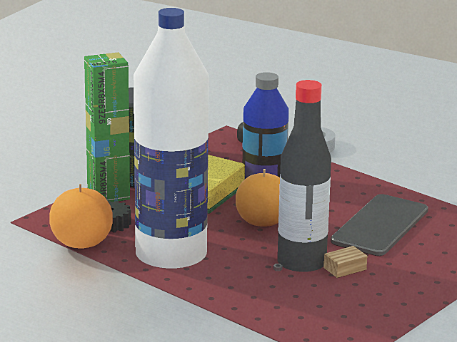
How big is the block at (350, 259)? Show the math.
Physical span ≈ 5.3 cm
Edge pixels: (323, 267), (366, 256)
Span in pixels = sqrt((366 - 323)^2 + (267 - 256)^2) = 44 px
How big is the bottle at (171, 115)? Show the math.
Physical span ≈ 31.7 cm
Edge pixels: (171, 8), (171, 268)
Span in pixels = 268 - 8 = 260 px
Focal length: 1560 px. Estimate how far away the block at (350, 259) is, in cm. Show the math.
Distance = focal length * physical span / span in pixels = 1560 * 5.3 / 44 = 187.9 cm
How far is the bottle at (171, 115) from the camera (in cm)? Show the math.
Distance = focal length * physical span / span in pixels = 1560 * 31.7 / 260 = 190.2 cm
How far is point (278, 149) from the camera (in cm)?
206.0
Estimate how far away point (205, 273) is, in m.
1.872
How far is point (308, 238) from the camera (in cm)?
186.0
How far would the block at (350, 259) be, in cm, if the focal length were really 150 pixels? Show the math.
Distance = focal length * physical span / span in pixels = 150 * 5.3 / 44 = 18.1 cm
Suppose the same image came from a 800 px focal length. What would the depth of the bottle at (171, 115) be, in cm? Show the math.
Distance = focal length * physical span / span in pixels = 800 * 31.7 / 260 = 97.5 cm
